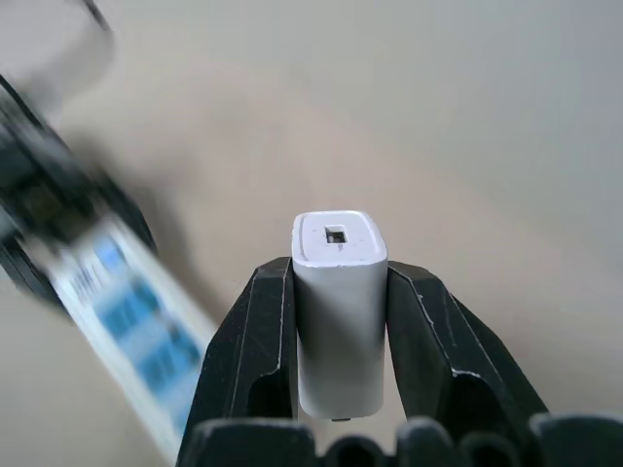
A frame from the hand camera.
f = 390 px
Of the spot at pixel column 103, row 291 and the white charger at column 340, row 311, the shallower in depth is the white charger at column 340, row 311.
The picture puts the spot at pixel column 445, row 357 at a depth of 2.5 inches.
Seen from the camera, the spot at pixel column 115, row 291 lies at a depth of 9.9 inches.
The distance of the white charger at column 340, row 311 from the spot at pixel column 103, row 291 is about 8.5 inches.
Of the spot at pixel column 307, row 330 and the spot at pixel column 60, row 220, the more distant from the viewpoint is the spot at pixel column 60, row 220.
Between the spot at pixel column 307, row 330 and the spot at pixel column 126, row 305, the distance is 7.7 inches.
From where the picture was taken, the spot at pixel column 18, row 171 is about 9.7 inches away.
